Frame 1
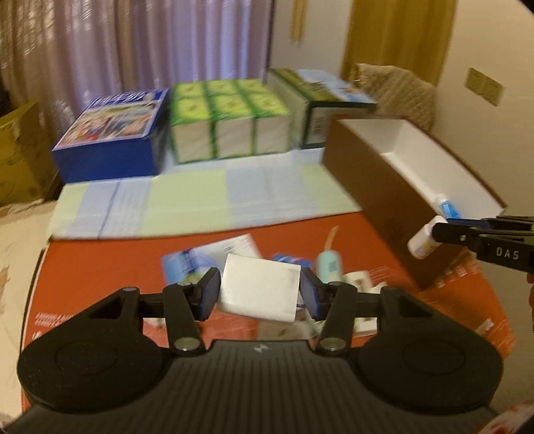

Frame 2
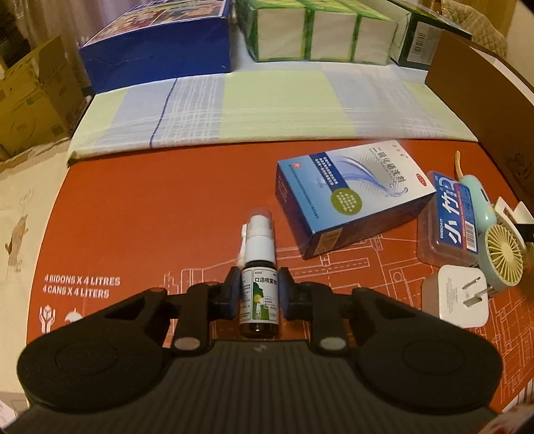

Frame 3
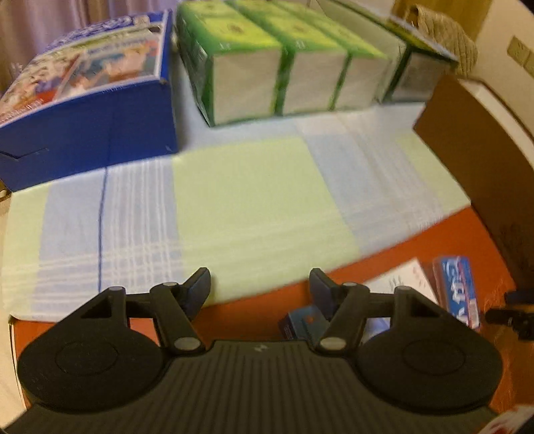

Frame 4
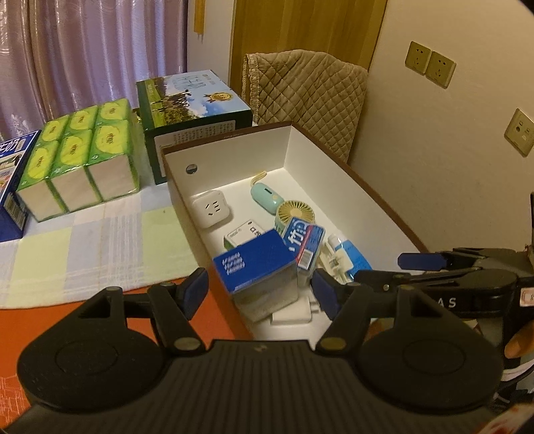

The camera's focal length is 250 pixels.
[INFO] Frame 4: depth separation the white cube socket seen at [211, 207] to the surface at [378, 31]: 21.8 centimetres
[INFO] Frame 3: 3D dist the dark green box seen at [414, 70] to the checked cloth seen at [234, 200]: 34.3 centimetres
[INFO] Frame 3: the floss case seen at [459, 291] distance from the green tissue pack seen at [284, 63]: 27.8 centimetres
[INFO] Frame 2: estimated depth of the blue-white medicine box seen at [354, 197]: 15.9 centimetres
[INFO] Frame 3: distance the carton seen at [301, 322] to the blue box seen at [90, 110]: 23.7 centimetres
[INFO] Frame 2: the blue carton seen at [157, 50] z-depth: 26.4 centimetres
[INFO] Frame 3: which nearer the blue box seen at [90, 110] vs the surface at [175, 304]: The surface at [175, 304]
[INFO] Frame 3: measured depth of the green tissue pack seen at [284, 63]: 21.9 centimetres
